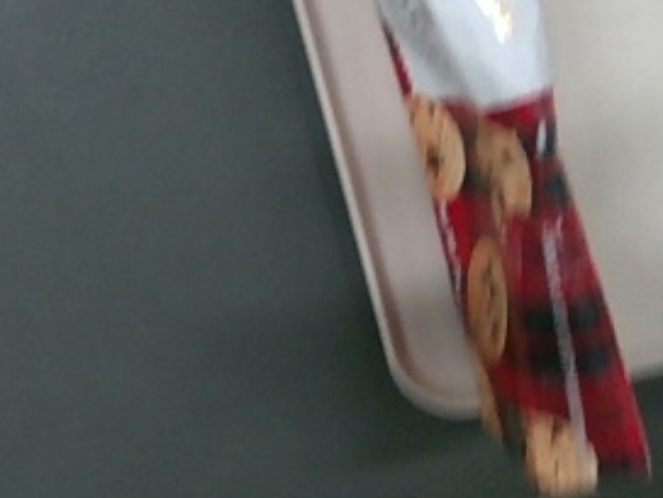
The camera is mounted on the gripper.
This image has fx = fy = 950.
(1) Depth estimate for the point at x=81, y=377, please.
Solution: 0.431 metres
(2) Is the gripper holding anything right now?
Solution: No gripper is visible, so can't tell
(3) the depth at the red cookie box at x=498, y=167?
Solution: 0.344 metres
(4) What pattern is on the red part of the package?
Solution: Red and black plaid
(5) The red cookie box at x=498, y=167 is how far from the point at x=556, y=496?
Solution: 0.192 metres
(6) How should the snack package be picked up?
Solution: Gently, so the contents don't get crushed
